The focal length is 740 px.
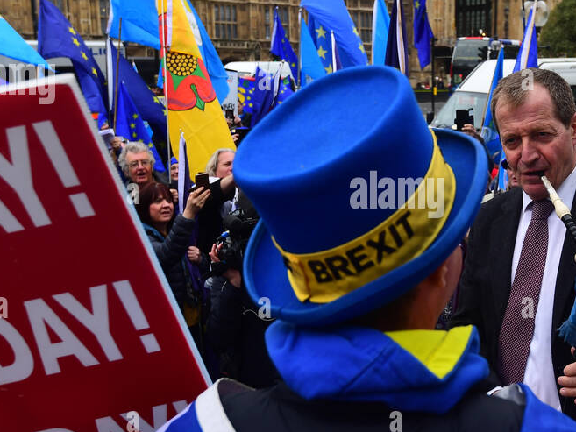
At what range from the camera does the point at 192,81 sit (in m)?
6.18

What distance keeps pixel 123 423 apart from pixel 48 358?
0.21 meters

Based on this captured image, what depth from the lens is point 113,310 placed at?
4.96 ft

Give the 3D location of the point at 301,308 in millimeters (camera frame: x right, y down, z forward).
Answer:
(23, 150, 1208)

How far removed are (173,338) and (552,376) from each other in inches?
45.4

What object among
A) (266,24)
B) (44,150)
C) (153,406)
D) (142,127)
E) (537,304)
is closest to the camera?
(44,150)

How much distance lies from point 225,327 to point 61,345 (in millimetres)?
2366

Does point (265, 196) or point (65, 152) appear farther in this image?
point (65, 152)

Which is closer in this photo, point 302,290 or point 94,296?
point 302,290

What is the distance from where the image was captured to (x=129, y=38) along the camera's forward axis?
846cm

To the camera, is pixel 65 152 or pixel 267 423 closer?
pixel 267 423

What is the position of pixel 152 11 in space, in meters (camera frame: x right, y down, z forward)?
(-1.41, -2.18, 8.26)

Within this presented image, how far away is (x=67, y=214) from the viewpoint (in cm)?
141

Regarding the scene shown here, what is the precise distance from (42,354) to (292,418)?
624mm

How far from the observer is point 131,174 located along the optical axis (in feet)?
17.0

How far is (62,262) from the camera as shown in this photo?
1452mm

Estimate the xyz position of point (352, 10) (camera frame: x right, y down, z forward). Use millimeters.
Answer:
(4554, -14215, 51383)

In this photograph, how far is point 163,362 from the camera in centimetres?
157

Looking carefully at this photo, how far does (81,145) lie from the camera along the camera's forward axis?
1355 millimetres

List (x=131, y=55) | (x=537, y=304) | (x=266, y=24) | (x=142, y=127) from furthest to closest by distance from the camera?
(x=266, y=24) > (x=131, y=55) > (x=142, y=127) > (x=537, y=304)

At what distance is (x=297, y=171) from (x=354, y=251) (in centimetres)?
15

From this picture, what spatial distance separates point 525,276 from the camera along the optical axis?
2261mm

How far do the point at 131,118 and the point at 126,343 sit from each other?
8402mm
